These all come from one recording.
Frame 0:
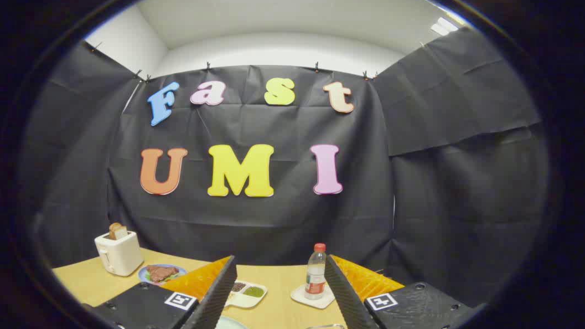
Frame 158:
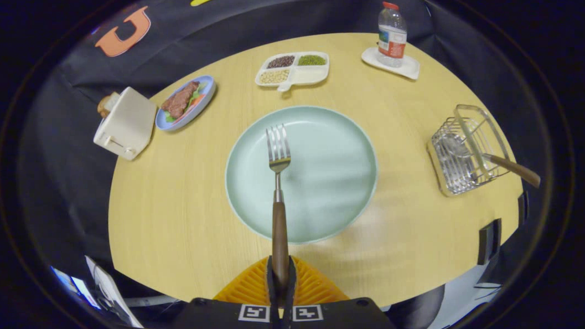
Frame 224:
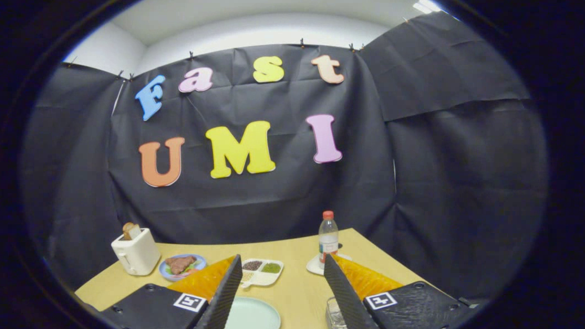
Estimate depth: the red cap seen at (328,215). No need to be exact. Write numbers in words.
fifty centimetres
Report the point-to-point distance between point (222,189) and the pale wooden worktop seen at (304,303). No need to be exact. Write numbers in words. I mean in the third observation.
seventy centimetres
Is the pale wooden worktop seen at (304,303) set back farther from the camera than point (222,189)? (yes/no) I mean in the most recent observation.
no
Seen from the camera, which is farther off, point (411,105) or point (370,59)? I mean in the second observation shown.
point (370,59)
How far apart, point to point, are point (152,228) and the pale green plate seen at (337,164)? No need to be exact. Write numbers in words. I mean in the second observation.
thirty-nine centimetres
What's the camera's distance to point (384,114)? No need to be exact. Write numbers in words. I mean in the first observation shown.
one hundred one centimetres
